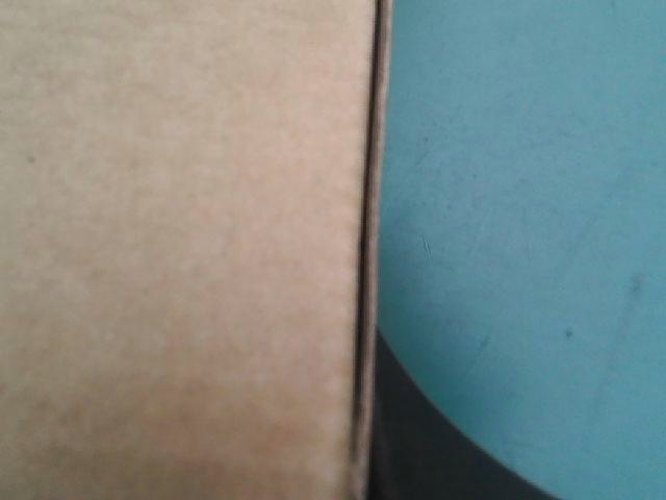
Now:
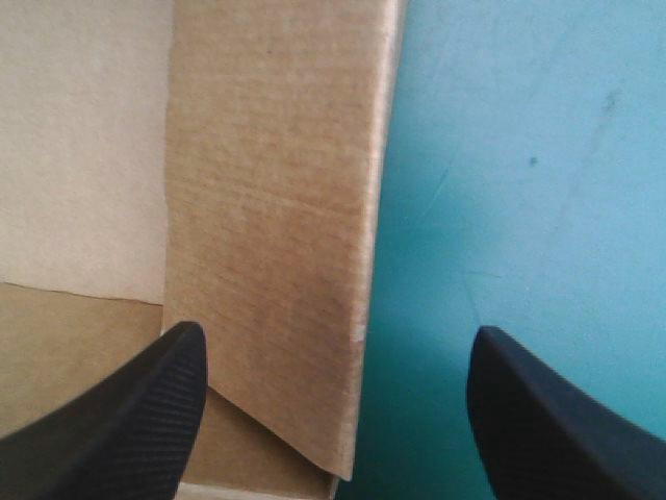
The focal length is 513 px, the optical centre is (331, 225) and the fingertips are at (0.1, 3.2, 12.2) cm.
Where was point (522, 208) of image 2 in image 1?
[563, 379]
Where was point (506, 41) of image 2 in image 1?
[535, 226]
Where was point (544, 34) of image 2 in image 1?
[569, 223]
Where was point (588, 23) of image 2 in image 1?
[607, 215]
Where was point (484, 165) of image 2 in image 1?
[523, 335]
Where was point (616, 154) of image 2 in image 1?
[648, 332]
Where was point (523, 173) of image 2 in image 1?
[561, 345]
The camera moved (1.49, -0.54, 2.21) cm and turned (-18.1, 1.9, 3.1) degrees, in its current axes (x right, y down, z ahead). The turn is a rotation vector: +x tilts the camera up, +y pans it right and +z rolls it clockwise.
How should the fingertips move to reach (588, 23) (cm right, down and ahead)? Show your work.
In image 1: (607, 215)
Lens distortion: small, but the parallax is too slight for a reliable depth
Depth by eye ≈ 20.8 cm
Right of the camera ≈ 10.3 cm
Down from the camera ≈ -8.1 cm
From the fingertips = (right, down, depth) - fingertips = (10.3, -8.1, 20.8) - (0.1, 3.2, 12.2) = (10.2, -11.3, 8.6) cm
Between the fingers? no
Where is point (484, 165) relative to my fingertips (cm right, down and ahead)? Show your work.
In image 1: (523, 335)
Lens distortion: small
With the camera's turn undone = (523, 335) rotated by (18.1, -1.9, -3.1) degrees = (502, 161)
Disparity in x = 502 - 484 = 18 px
Pixels from centre = 502 - 331 = 171 px
Depth = (focal length × move right - pixels from centre × move ahead) / disparity = (513 × 1.49 - 171 × 2.21) / 18 = (764.37 - 377.91) / 18 = 386.46 / 18 = 21.5 cm
Right of the camera = (x - centre x) × depth / focal length = (484 - 331) × 21.5 / 513 = 6.4 cm
Down from the camera = (y - centre y) × depth / focal length = (165 - 225) × 21.5 / 513 = -2.5 cm
From the fingertips = (right, down, depth) - fingertips = (6.4, -2.5, 21.5) - (0.1, 3.2, 12.2) = (6.3, -5.7, 9.3) cm
Between the fingers? no
